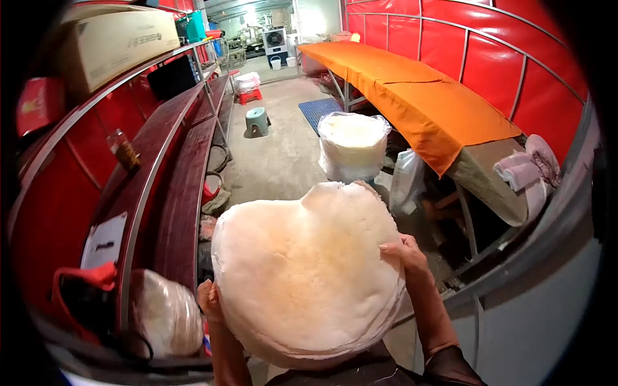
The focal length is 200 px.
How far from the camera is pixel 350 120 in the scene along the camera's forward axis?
4.194ft

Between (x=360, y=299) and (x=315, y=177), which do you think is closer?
(x=360, y=299)

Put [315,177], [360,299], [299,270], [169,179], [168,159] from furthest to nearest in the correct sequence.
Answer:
[315,177] → [168,159] → [169,179] → [299,270] → [360,299]

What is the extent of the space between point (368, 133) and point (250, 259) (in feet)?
3.687

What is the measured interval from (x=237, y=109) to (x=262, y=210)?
9.930ft

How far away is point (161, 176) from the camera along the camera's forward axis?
122.6 centimetres

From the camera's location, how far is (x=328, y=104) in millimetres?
2795

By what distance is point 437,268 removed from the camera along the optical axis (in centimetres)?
121.6

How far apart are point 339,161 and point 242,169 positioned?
1199mm

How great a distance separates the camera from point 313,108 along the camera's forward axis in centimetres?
273.9

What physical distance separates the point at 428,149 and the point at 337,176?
67.9 centimetres

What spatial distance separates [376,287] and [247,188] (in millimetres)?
1703

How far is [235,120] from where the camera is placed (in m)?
2.852

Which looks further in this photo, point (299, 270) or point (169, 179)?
point (169, 179)

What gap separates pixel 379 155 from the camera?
127.5cm

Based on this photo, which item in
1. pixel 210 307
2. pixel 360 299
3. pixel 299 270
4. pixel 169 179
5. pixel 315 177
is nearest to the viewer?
pixel 210 307

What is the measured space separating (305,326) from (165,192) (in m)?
1.275

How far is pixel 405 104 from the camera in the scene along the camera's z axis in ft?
3.703

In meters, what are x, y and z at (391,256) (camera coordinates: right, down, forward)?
(0.151, 0.109, 0.313)

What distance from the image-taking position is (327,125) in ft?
4.150

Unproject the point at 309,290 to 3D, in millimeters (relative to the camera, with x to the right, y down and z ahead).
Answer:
(7, 183, 345)

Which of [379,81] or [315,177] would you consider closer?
[379,81]

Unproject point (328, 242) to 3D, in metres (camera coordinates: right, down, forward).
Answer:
(0.050, 0.104, 0.422)
